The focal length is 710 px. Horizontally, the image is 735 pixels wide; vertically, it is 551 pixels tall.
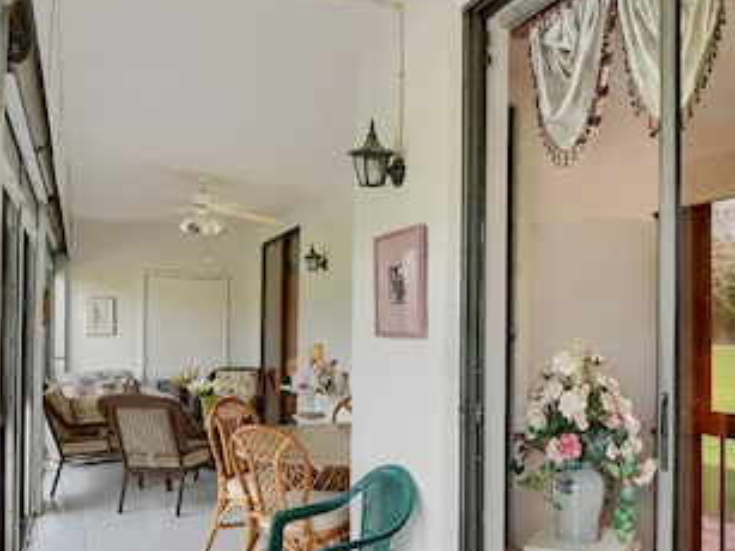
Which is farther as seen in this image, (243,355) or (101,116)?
(243,355)

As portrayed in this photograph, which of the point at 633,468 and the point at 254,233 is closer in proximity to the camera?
the point at 633,468

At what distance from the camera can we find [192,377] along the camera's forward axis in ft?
25.7

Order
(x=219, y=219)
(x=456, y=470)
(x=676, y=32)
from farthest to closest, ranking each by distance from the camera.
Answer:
1. (x=219, y=219)
2. (x=456, y=470)
3. (x=676, y=32)

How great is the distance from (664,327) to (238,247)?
836 centimetres

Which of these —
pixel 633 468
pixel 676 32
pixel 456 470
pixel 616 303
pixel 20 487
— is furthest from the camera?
pixel 20 487

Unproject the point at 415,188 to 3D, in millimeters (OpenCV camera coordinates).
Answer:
(190, -317, 2652)

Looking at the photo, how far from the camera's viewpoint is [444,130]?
245cm

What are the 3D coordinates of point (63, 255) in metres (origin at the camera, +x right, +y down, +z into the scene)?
(-3.46, -0.20, 8.90)

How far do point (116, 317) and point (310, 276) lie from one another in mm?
3145

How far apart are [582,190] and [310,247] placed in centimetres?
394

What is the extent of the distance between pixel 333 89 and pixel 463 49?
1444 millimetres

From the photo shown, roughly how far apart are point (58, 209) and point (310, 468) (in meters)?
4.87

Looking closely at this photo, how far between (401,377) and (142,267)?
7.12m

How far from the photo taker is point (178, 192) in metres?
6.98

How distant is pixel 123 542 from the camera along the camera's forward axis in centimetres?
452

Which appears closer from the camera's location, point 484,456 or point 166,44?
point 484,456

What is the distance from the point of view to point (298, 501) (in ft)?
11.1

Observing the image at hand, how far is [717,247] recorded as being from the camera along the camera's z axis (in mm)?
1734

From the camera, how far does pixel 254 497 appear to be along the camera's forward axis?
347 cm

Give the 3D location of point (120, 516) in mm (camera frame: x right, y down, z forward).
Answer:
(-1703, 1709, 5179)

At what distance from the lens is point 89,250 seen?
9.05 metres

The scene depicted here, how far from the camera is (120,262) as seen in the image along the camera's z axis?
915 cm
